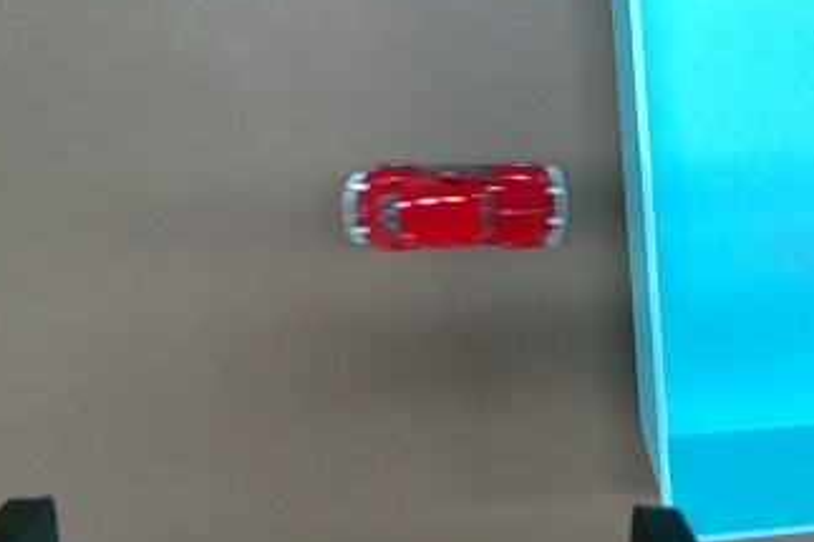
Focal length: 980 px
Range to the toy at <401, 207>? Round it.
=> 0.51 meters
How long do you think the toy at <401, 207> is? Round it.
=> 0.12 meters
